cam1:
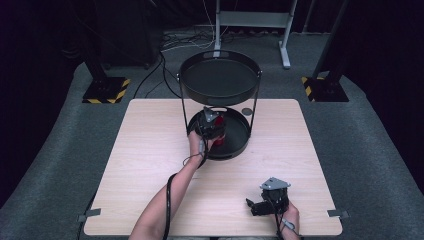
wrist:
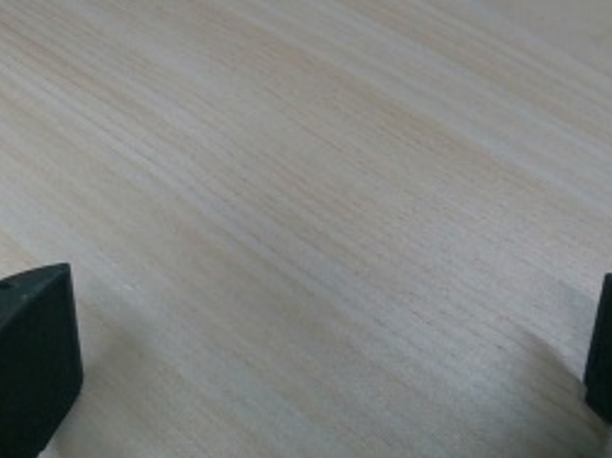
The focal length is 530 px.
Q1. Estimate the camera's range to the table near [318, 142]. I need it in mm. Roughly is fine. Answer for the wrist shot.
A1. 159

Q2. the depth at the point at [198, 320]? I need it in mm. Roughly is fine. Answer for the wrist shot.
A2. 130

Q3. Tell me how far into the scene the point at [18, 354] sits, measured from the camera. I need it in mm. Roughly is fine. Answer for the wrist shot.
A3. 72

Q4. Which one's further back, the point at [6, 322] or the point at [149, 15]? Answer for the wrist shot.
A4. point at [149, 15]

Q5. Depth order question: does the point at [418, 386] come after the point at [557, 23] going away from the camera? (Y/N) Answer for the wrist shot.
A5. N.

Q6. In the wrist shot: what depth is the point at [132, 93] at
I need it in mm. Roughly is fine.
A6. 166

